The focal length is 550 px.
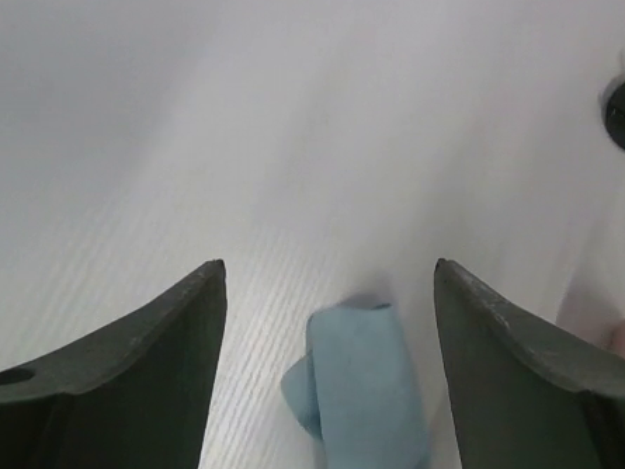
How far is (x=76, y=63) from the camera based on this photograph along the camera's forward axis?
9.21 inches

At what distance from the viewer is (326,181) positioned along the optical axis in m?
0.29

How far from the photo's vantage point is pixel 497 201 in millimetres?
335

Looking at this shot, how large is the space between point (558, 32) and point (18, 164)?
1.054ft

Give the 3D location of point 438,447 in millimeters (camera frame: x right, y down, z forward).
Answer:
(77, 130, 337)

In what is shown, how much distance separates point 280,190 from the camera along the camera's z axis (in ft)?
0.91

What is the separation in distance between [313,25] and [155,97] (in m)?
0.09

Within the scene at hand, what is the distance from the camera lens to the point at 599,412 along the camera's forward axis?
58mm

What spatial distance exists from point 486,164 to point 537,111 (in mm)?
54

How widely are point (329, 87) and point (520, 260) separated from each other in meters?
0.17

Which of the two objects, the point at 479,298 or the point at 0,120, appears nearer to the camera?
the point at 479,298

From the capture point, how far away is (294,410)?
29.1 centimetres

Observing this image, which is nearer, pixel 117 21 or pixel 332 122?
pixel 117 21

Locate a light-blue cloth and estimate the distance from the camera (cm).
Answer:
(360,413), 31.1 cm

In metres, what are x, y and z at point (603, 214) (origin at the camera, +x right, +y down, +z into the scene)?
(0.205, -0.015, 0.375)

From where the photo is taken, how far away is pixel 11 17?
0.729 ft

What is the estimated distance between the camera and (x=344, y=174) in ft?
0.95

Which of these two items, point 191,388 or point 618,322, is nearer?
point 191,388
